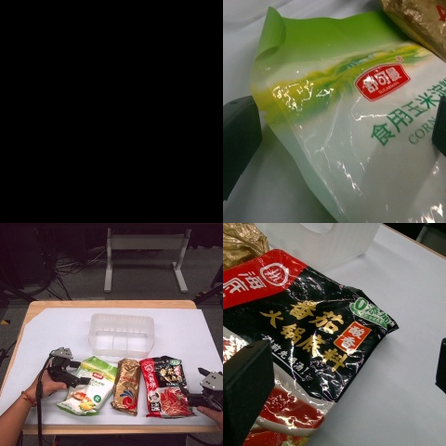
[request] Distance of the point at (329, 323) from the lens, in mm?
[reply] 162 millimeters
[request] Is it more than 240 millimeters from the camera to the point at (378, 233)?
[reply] Yes
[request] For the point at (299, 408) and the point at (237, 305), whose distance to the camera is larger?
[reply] The point at (237, 305)
